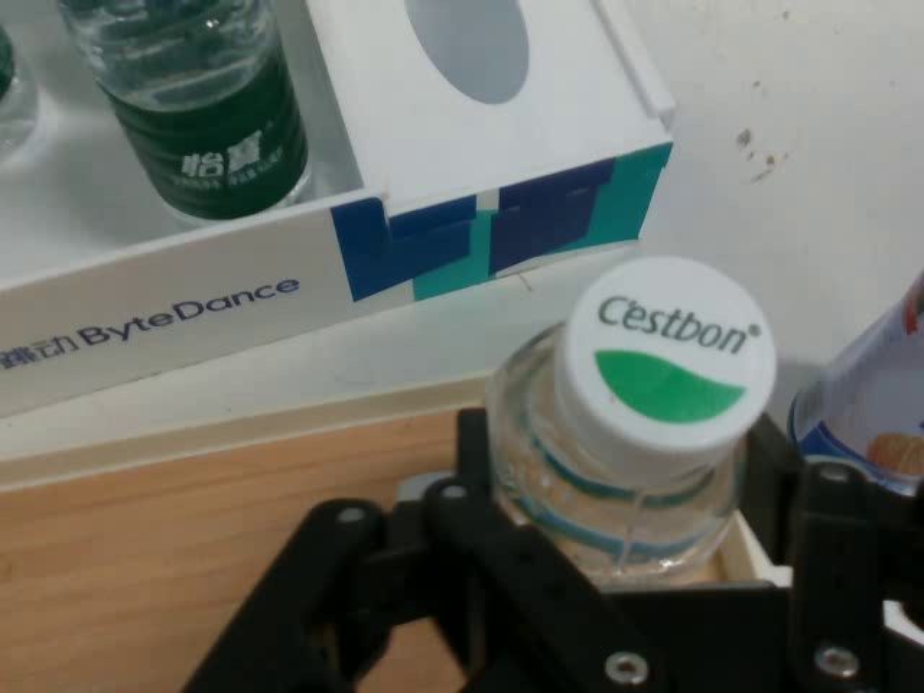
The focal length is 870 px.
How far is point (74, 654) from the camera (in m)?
0.284
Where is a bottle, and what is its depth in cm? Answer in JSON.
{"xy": [191, 72], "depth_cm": 26.1}
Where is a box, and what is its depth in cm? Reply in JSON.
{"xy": [448, 191], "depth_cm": 28.9}
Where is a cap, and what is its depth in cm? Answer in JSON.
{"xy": [666, 352], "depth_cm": 14.1}
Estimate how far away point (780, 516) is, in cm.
16.2
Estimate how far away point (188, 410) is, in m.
0.325
